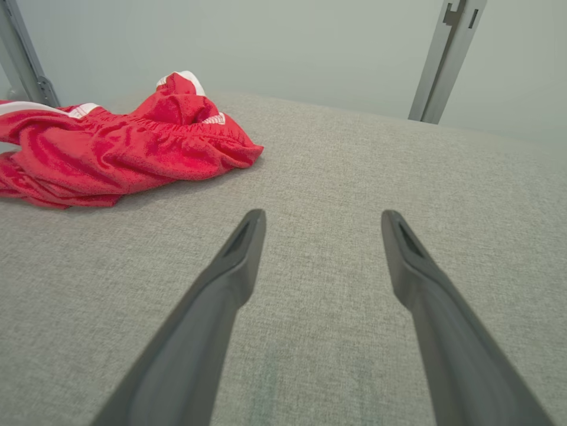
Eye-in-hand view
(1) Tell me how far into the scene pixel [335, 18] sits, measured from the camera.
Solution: Pixel [335, 18] sits about 568 mm away.
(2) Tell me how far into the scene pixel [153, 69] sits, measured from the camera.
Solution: Pixel [153, 69] sits about 721 mm away.
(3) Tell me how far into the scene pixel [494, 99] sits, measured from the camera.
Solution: Pixel [494, 99] sits about 592 mm away.
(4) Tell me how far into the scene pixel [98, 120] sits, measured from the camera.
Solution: Pixel [98, 120] sits about 270 mm away.
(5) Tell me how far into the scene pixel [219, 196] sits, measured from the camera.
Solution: Pixel [219, 196] sits about 242 mm away.
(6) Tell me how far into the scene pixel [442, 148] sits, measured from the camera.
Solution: Pixel [442, 148] sits about 318 mm away.
